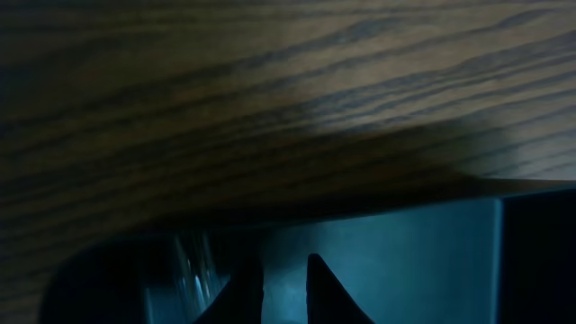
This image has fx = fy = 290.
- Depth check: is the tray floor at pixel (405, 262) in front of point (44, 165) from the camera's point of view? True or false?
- false
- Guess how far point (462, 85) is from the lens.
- about 13.3 cm
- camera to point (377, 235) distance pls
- about 13.3 cm
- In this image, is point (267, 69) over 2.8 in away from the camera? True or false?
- true
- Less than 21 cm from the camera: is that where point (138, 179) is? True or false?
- true
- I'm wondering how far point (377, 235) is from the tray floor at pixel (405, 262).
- about 2.1 cm
